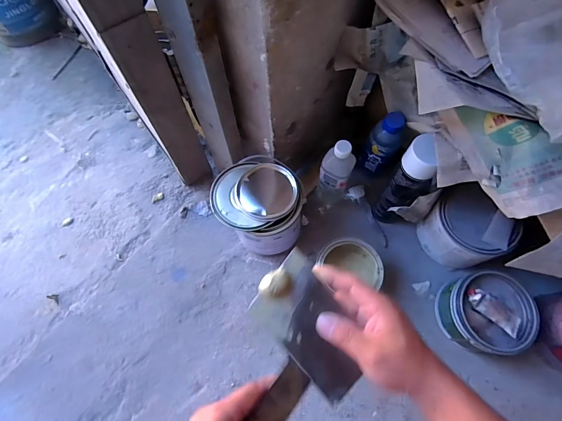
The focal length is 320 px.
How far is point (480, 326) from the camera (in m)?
0.610
